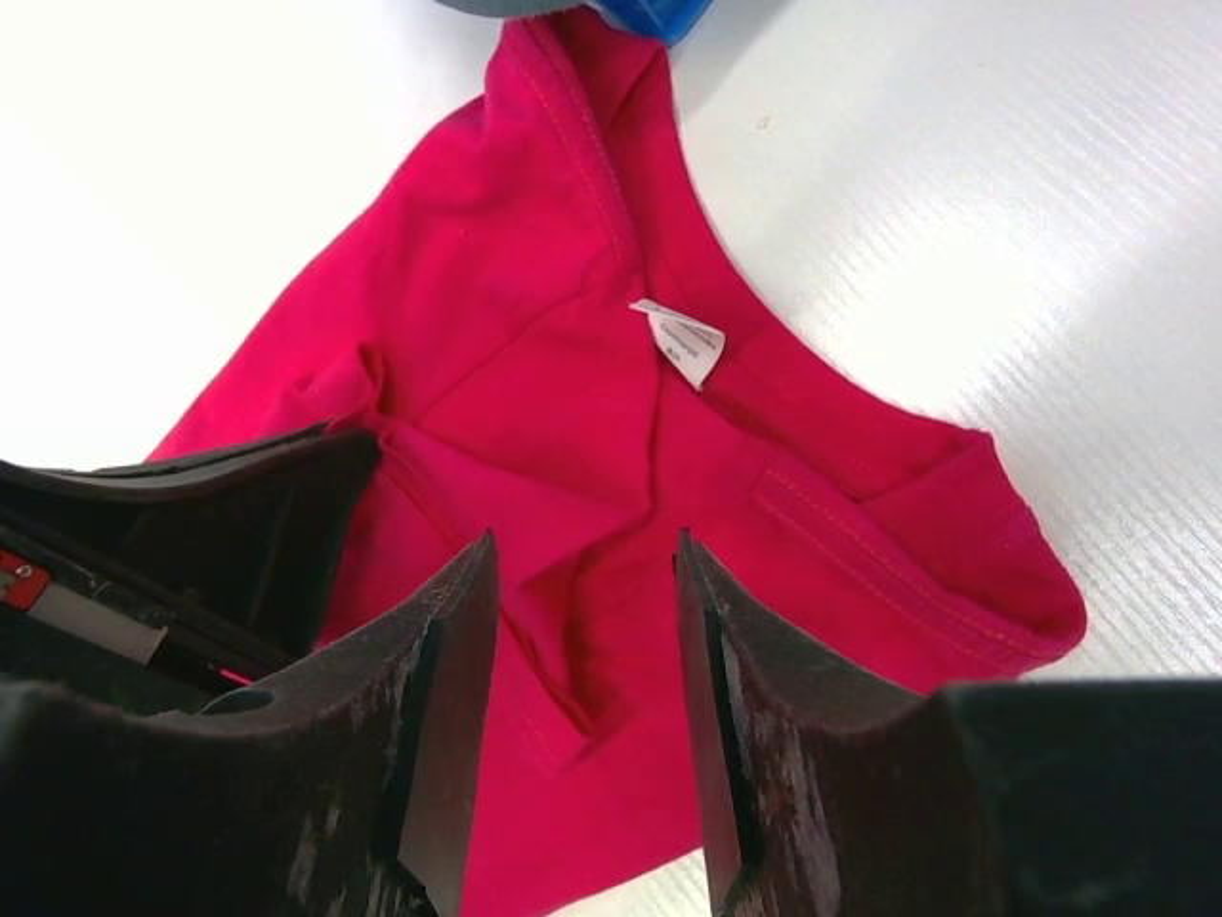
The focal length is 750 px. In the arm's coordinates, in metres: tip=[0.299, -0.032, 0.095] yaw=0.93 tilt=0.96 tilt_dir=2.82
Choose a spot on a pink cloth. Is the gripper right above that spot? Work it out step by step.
Pink cloth: pixel (464, 325)
Spot straight below the gripper: (698, 535)
Error right in the image ≈ -0.077 m
Error up in the image ≈ 0.066 m
Image right, in the arm's axes = (cos(yaw), sin(yaw)) = (cos(0.93), sin(0.93)) = (0.598, 0.802)
Image up, in the arm's axes = (-sin(yaw), cos(yaw)) = (-0.802, 0.598)
Move = error right × image right + error up × image up = -0.077 × (0.598, 0.802) + 0.066 × (-0.802, 0.598) = (-0.099, -0.022) m
Goal = tip + move = (0.299, -0.032) + (-0.099, -0.022) = (0.200, -0.054) m
Distance to move = √((-0.099)² + (-0.022)²) = 0.101 m
Lined up (within 0.02 m)? 0.101 ≥ 0.02, so no
